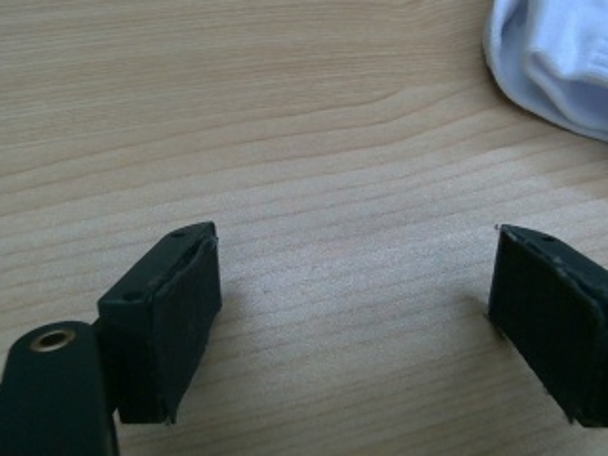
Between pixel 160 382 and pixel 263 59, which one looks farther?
pixel 263 59

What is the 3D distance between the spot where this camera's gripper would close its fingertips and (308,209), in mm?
19

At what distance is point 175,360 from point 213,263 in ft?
0.07

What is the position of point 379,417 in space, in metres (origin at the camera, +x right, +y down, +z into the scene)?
(0.017, 0.042, 0.092)

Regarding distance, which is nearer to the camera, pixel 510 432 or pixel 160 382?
pixel 160 382

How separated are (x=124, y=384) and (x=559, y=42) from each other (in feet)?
0.45

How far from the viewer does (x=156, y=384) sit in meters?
0.07

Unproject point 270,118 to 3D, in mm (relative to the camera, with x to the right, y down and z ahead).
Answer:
(-11, -36, 137)

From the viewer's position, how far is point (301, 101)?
0.463ft

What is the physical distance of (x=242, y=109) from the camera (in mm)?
140

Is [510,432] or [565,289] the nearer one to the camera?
[565,289]

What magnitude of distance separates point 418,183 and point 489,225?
23 mm

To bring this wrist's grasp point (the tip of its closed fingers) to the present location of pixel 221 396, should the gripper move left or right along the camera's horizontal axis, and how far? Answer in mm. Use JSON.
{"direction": "left", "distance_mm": 32}

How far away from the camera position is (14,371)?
0.188ft

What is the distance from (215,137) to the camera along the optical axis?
134 mm

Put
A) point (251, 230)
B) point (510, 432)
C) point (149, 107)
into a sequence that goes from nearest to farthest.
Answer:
point (510, 432) < point (251, 230) < point (149, 107)

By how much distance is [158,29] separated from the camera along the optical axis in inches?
6.40

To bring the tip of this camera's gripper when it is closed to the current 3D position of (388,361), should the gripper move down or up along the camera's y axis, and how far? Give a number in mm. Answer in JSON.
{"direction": "down", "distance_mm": 24}

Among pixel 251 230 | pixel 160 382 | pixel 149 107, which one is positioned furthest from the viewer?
pixel 149 107

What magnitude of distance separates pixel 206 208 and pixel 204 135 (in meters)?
0.03

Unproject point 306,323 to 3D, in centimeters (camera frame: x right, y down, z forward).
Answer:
(0.1, 2.4, 10.3)

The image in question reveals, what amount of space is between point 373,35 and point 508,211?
87 mm

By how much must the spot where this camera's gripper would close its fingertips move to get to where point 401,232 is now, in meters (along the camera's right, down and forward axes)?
(0.014, -0.006, 0.002)

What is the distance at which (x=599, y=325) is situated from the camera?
0.200ft

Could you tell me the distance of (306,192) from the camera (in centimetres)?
12.2

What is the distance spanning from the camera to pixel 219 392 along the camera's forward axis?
96 millimetres
